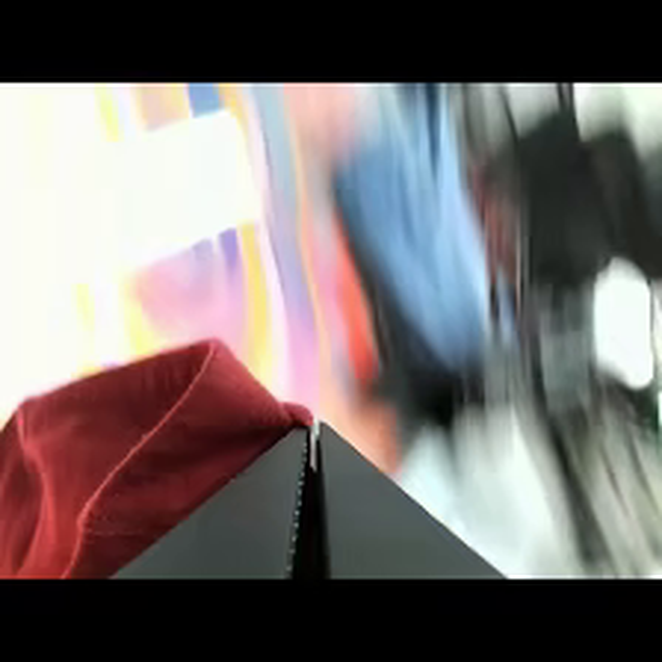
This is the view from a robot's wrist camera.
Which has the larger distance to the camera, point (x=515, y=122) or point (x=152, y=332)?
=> Point (x=515, y=122).
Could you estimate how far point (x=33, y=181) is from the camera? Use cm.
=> 50.1 cm.
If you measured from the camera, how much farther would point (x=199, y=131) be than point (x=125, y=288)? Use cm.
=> 12.8 cm.
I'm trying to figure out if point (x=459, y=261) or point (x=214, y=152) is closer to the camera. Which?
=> Point (x=214, y=152).
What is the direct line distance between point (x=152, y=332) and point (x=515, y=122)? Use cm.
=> 59.6 cm.
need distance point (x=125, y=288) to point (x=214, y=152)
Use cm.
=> 20.3 cm.
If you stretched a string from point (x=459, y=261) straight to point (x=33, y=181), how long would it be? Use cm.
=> 54.9 cm.
